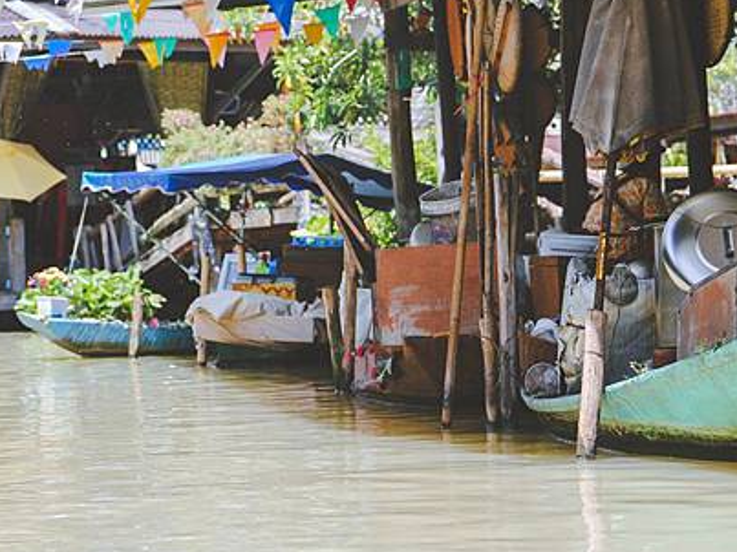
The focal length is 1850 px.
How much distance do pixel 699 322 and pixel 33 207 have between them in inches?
795

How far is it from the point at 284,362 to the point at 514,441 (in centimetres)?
783

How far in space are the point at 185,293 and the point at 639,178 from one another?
1358 centimetres

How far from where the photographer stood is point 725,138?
2938cm

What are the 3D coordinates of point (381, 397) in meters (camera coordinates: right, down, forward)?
(0.09, 0.85, 12.91)

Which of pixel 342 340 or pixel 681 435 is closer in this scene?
pixel 681 435

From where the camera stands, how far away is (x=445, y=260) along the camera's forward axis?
1177 centimetres

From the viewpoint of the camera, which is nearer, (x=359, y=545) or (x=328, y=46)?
(x=359, y=545)

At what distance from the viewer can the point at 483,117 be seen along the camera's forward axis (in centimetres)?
1025

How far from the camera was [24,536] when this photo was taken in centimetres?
729

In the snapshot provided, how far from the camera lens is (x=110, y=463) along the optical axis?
389 inches

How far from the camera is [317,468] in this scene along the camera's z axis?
30.5ft

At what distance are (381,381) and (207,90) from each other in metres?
14.1

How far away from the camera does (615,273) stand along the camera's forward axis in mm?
10106

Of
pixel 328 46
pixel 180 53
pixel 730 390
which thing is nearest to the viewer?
pixel 730 390

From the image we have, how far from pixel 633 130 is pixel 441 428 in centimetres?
247

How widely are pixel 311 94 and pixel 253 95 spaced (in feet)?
22.1

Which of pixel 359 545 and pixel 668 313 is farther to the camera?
pixel 668 313

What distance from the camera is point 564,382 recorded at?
390 inches

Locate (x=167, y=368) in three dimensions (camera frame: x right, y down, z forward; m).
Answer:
(-1.91, 0.88, 17.58)

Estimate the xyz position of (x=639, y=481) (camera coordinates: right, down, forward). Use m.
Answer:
(1.19, 0.91, 8.16)

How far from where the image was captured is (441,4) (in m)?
14.9

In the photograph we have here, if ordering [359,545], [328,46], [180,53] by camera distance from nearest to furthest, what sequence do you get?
[359,545]
[328,46]
[180,53]
